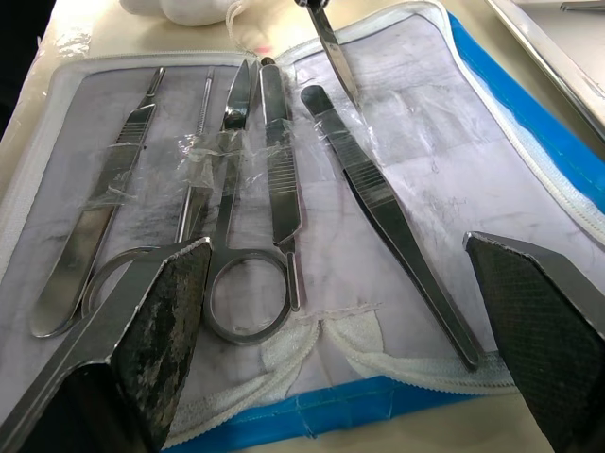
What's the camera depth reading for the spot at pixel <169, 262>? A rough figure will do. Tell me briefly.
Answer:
78 mm from the camera.
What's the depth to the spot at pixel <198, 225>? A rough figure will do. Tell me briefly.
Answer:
Estimated at 110 mm.
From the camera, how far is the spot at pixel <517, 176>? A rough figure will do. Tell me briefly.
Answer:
Close to 112 mm.
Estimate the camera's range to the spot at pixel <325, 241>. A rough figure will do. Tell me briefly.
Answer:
Close to 104 mm.
